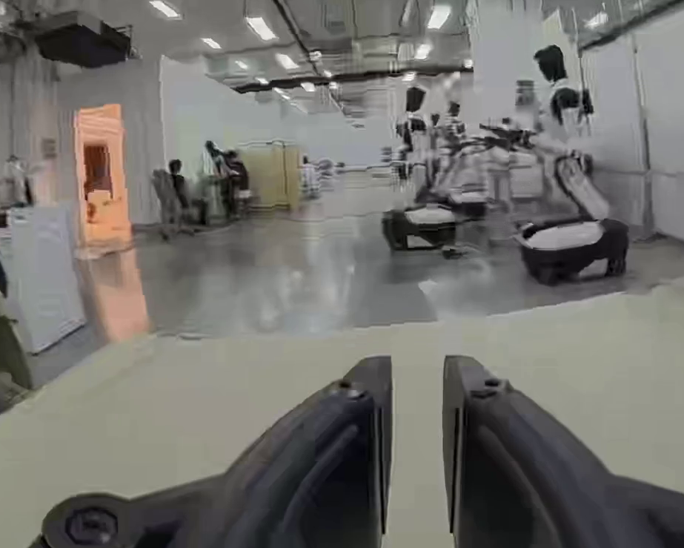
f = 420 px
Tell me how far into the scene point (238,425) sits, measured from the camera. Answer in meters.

0.742m

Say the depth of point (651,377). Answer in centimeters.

62.1cm

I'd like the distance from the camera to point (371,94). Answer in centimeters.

742.6cm

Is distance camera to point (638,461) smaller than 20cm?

Nope

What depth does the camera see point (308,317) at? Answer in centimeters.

278.9cm

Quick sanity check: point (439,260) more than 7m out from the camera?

Nope

